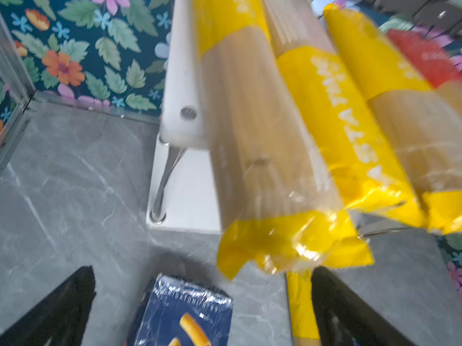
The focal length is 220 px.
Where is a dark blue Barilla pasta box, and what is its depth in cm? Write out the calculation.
Position in the image: (184, 312)
Edges: (137, 310), (229, 329)
Apparent size = sqrt((229 - 137)^2 + (329 - 310)^2) = 94 px
True size ≈ 15.0 cm
Depth = focal length * true size / apparent size = 220 * 15.0 / 94 = 35.1 cm
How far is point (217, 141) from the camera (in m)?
0.15
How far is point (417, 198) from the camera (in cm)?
17.4
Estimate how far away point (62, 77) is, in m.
0.53
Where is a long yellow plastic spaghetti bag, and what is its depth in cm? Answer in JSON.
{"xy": [290, 228], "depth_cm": 11.2}
